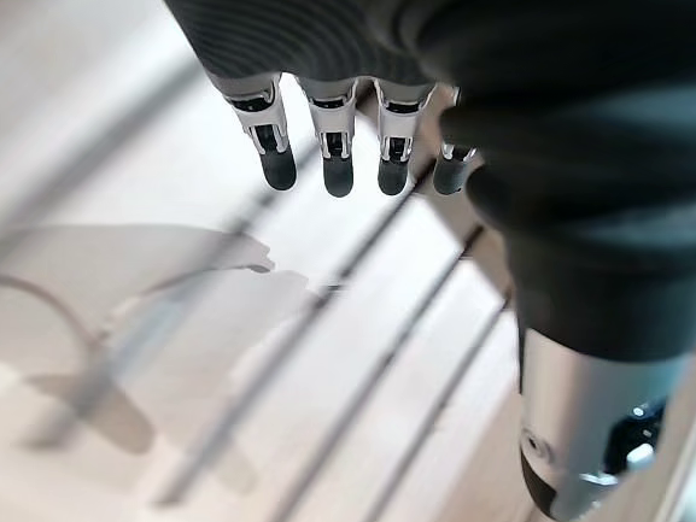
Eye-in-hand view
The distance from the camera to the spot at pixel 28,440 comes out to 190 millimeters.
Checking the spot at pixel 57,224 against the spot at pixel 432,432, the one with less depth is the spot at pixel 57,224.
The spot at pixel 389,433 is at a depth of 290 millimeters.
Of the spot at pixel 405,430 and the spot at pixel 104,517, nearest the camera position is the spot at pixel 104,517.
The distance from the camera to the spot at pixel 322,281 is 252 millimeters.
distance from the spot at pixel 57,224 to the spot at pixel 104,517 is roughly 157 millimeters
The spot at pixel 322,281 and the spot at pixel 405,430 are 146 millimeters apart.
